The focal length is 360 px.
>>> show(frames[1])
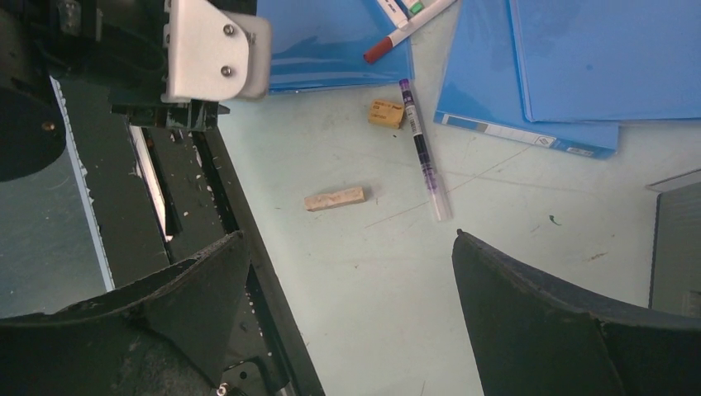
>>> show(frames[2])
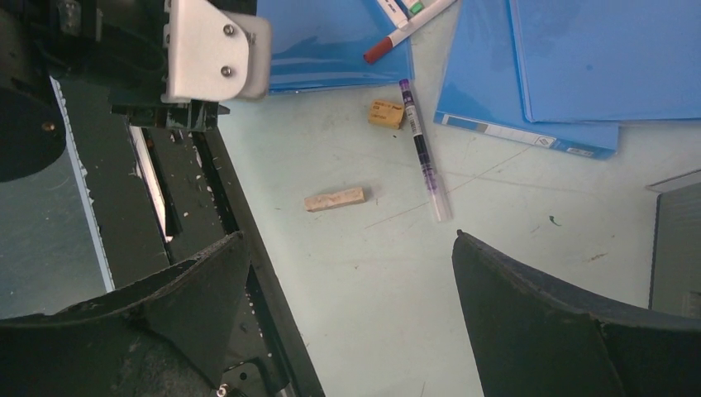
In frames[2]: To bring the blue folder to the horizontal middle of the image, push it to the left.
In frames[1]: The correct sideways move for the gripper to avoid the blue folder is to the left.
